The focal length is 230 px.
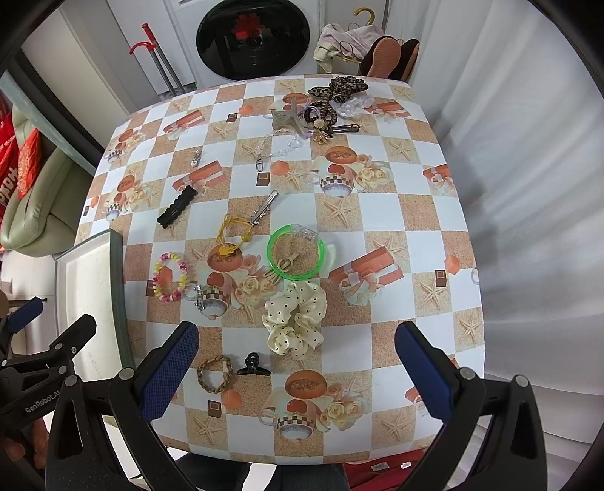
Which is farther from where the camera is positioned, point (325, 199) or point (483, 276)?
point (483, 276)

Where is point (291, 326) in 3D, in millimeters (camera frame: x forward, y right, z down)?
(268, -5, 82)

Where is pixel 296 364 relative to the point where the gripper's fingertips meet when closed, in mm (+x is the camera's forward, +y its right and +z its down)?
(151, -1, 102)

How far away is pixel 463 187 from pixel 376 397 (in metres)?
0.606

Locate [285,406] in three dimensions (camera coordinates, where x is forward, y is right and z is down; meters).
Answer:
(0.263, -0.014, 0.197)

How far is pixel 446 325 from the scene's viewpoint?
0.916 feet

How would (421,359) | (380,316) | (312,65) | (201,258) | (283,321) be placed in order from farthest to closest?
(312,65) → (201,258) → (380,316) → (283,321) → (421,359)

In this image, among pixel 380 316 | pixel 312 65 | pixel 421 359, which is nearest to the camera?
pixel 421 359

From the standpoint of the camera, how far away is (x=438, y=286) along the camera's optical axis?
0.971 ft

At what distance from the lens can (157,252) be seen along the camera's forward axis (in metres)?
0.329

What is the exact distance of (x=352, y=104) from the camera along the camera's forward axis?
0.372 meters

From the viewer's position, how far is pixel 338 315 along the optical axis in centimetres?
29.4

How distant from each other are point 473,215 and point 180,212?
68.0cm

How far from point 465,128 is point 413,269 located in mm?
420

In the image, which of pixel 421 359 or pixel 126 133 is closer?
pixel 421 359

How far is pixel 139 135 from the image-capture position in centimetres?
40.6

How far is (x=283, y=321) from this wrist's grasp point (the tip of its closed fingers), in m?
0.133

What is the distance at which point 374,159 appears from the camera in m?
0.355

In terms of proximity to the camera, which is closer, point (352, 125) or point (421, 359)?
point (421, 359)

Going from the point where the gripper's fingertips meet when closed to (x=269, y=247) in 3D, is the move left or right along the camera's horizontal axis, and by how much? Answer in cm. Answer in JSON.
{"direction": "left", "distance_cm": 3.7}

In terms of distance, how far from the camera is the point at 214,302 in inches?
12.01

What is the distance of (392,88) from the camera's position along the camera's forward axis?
1.324 ft

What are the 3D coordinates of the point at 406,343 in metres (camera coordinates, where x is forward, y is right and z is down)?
(0.092, 0.050, 0.039)

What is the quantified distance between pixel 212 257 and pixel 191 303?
0.241 ft

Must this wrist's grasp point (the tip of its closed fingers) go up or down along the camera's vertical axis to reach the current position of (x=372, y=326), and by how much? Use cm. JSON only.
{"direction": "down", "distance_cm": 5.5}

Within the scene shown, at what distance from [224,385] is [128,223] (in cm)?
33.0

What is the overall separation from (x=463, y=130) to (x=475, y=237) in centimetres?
28.2
